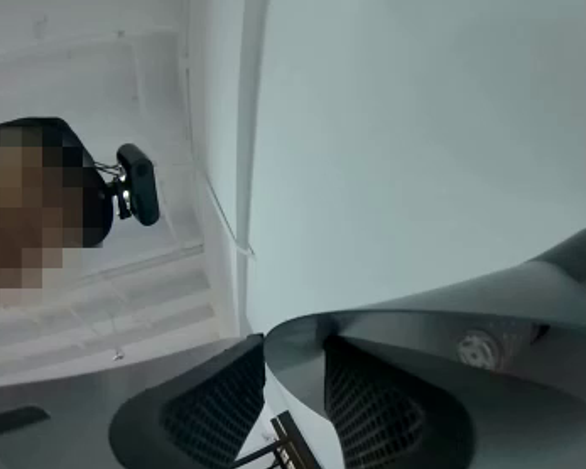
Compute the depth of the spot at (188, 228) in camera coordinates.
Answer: 264cm
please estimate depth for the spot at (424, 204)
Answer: 37cm
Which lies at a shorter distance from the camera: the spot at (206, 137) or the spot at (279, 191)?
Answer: the spot at (279, 191)
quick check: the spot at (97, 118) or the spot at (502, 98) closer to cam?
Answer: the spot at (502, 98)
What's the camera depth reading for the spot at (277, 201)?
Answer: 87cm
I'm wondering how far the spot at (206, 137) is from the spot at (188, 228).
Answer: 150cm
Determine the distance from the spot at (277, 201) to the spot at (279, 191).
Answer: 5cm
